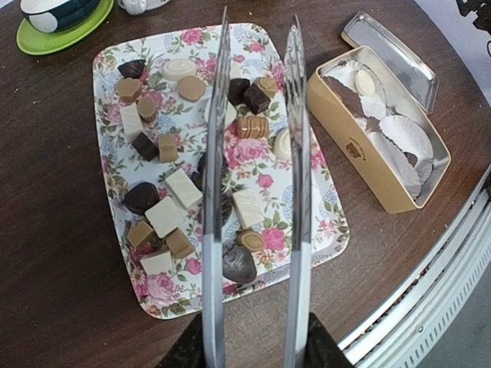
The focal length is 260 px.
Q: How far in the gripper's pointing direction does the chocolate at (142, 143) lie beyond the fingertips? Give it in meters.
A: 0.149
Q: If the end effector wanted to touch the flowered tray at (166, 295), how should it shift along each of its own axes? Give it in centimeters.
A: 8.0 to the left, then 8.8 down, then 9.2 forward
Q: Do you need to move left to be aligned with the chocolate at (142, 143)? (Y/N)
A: Y
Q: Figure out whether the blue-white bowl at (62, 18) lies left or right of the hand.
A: left
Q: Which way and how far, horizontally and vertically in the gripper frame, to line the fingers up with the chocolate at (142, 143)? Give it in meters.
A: 0.101 to the left, then 0.037 up
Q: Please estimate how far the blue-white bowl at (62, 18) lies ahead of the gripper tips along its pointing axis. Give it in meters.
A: 0.201
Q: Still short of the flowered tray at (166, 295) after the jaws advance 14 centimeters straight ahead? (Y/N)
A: N
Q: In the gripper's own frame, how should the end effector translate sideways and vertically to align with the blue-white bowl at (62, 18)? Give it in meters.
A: 0.226 to the left, then 0.190 up
